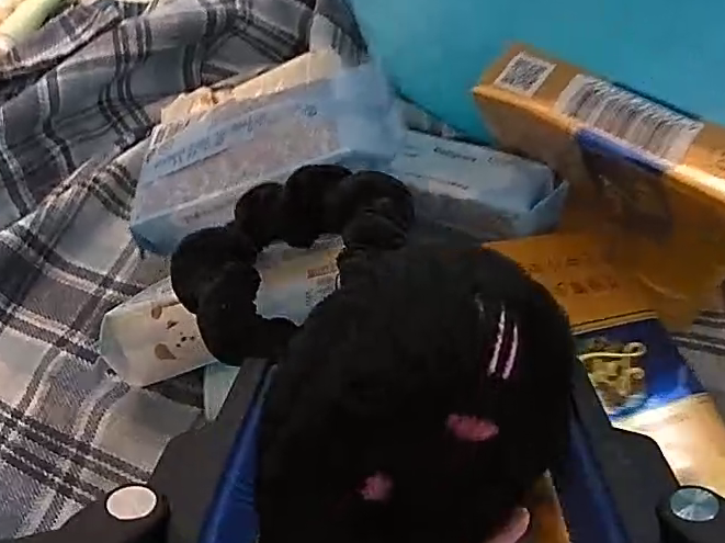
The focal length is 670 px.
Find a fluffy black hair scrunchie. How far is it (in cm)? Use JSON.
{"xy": [414, 411], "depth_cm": 9.4}
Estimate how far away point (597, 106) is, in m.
0.156
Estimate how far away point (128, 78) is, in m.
0.267
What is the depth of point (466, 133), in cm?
24.6
